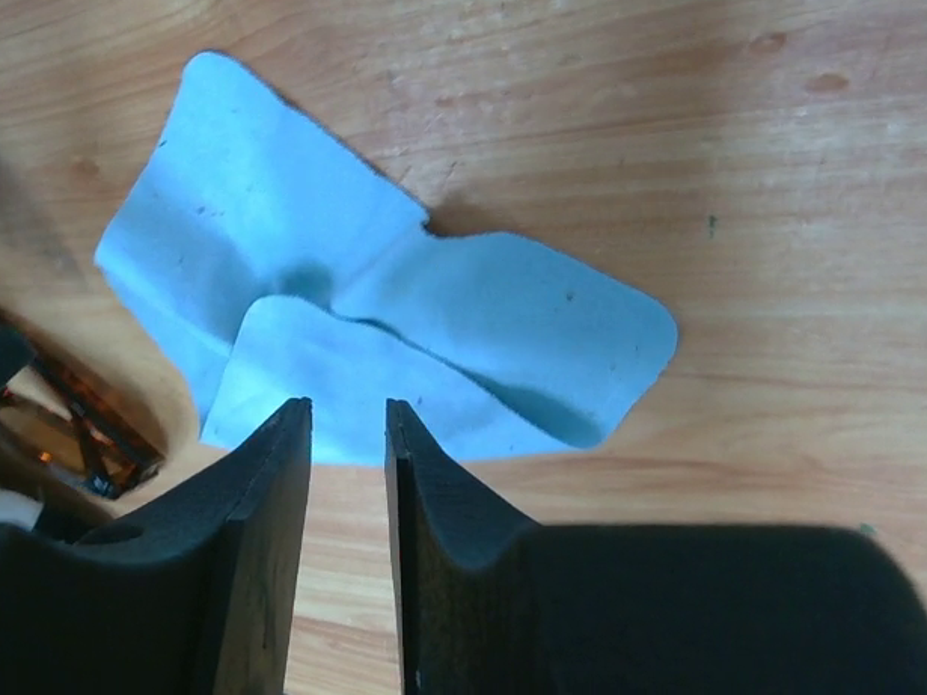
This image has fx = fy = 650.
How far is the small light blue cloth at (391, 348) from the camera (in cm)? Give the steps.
Actual size ≈ 12.6 cm
Edge pixels: (128, 199), (566, 448)
Size in pixels = √((566 − 128)² + (448 − 199)²) = 504 px
Depth = focal length × actual size ÷ size in pixels = 650 × 12.6 ÷ 504 = 16.2 cm
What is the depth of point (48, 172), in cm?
18.9
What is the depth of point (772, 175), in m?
0.115
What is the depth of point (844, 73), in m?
0.103
